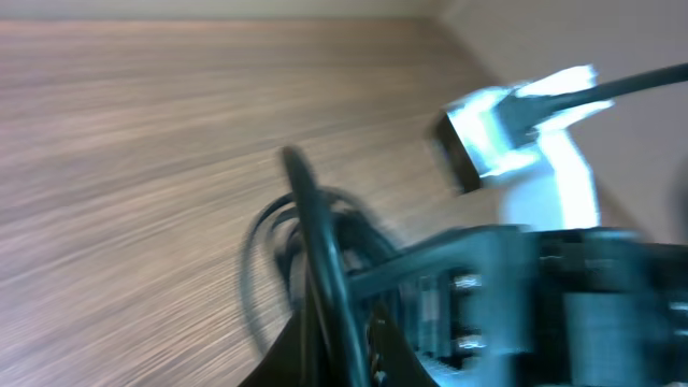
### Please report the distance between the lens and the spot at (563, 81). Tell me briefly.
Roughly 14.6 cm from the viewpoint.

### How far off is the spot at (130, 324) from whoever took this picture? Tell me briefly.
Approximately 25.6 cm.

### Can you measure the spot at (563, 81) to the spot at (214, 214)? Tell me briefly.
Just about 29.3 cm.

